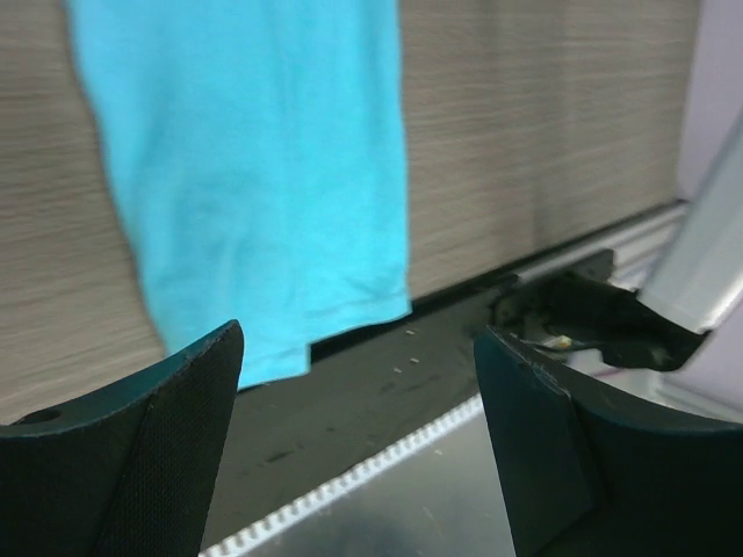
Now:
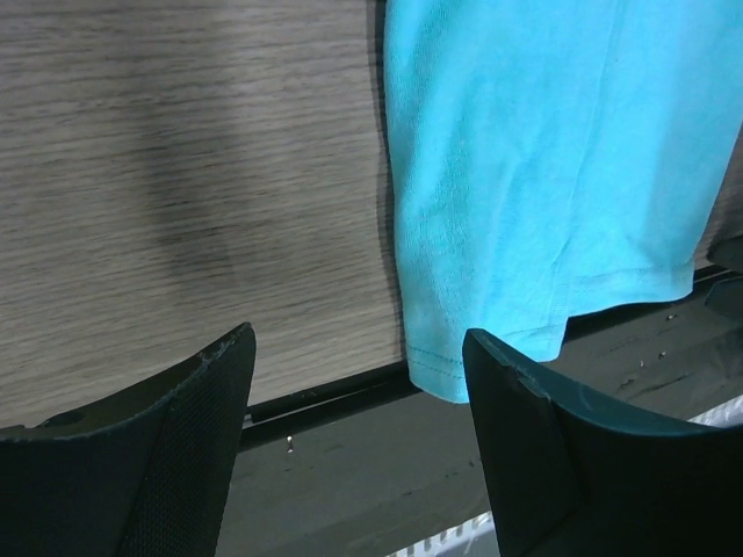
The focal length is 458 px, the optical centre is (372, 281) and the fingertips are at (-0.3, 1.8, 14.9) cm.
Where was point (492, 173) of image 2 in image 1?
[209, 251]
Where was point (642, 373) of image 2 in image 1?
[399, 377]
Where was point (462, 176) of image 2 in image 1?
[185, 255]
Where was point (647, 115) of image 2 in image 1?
[334, 198]
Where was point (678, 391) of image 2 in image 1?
[438, 388]
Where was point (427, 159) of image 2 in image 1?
[155, 245]
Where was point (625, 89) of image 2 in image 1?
[310, 184]
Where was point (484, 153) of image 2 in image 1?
[201, 238]
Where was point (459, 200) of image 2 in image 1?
[185, 270]
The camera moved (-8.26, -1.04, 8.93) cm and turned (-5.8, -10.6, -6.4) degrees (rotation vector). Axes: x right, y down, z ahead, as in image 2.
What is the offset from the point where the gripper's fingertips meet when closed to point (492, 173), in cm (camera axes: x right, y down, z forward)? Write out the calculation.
In image 1: (209, 251)
Lens distortion: small
With the camera's turn undone = (209, 251) rotated by (5.8, 10.6, 6.4) degrees = (305, 194)
Shift in x = 305 - 492 = -187 px
Pixels from centre = 305 - 372 = -67 px
Depth = (focal length × move right - pixels from centre × move ahead) / shift = (458 × (-8.26) - (-67) × 8.93) / (-187) = (-3783.08 - (-598.31)) / (-187) = -3184.77 / (-187) = 17.0 cm
Right of the camera = (x - centre x) × depth / focal length = (492 - 372) × 17.0 / 458 = 4.5 cm
Down from the camera = (y - centre y) × depth / focal length = (173 - 281) × 17.0 / 458 = -4.0 cm
From the fingertips = (right, down, depth) - fingertips = (4.5, -4.0, 17.0) - (-0.3, 1.8, 14.9) = (4.8, -5.8, 2.1) cm
Between the fingers? no
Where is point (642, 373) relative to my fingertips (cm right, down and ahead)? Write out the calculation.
In image 1: (399, 377)
Lens distortion: small
With the camera's turn undone = (399, 377) rotated by (5.8, 10.6, 6.4) degrees = (476, 338)
Shift in x = 476 - 642 = -166 px
Pixels from centre = 476 - 372 = 104 px
Depth = (focal length × move right - pixels from centre × move ahead) / shift = (458 × (-8.26) - 104 × 8.93) / (-166) = (-3783.08 - 928.72) / (-166) = -4711.8 / (-166) = 28.4 cm
Right of the camera ≈ 17.0 cm
Down from the camera ≈ 5.8 cm
From the fingertips = (right, down, depth) - fingertips = (17.0, 5.8, 28.4) - (-0.3, 1.8, 14.9) = (17.3, 4.0, 13.5) cm
Between the fingers? no
